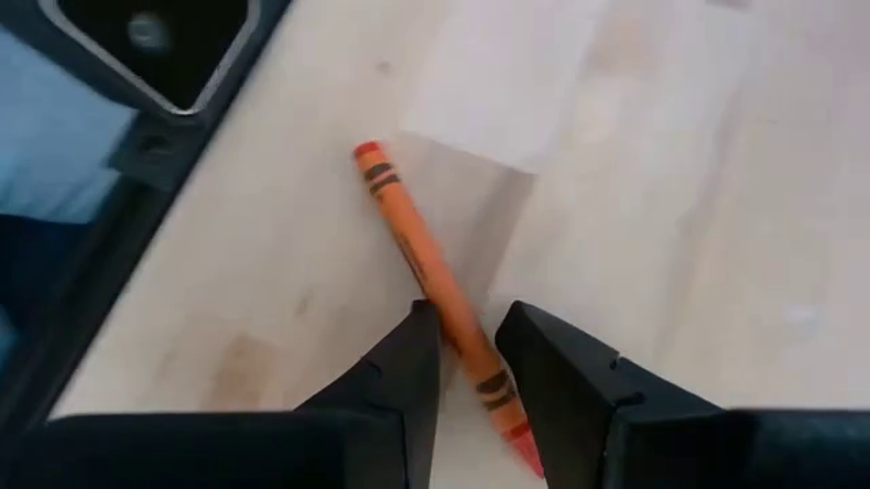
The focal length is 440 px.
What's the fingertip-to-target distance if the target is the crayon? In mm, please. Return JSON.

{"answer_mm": 27}

